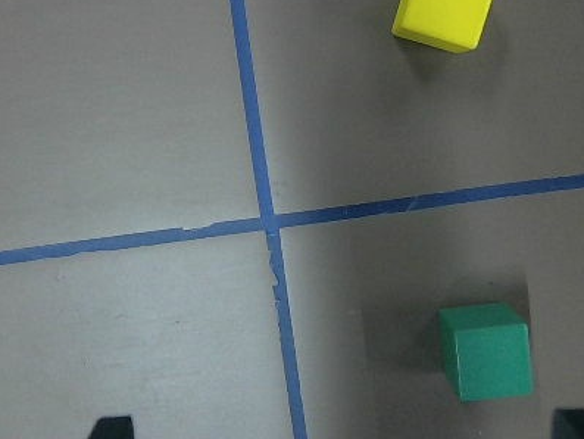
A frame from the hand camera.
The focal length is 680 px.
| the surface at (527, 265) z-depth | 498 millimeters |
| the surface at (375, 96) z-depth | 476 millimeters |
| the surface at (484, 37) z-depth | 468 millimeters |
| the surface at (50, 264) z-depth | 497 millimeters |
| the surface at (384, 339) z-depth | 508 millimeters |
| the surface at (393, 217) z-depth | 491 millimeters |
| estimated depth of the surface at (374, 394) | 515 millimeters |
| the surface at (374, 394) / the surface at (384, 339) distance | 43 millimeters |
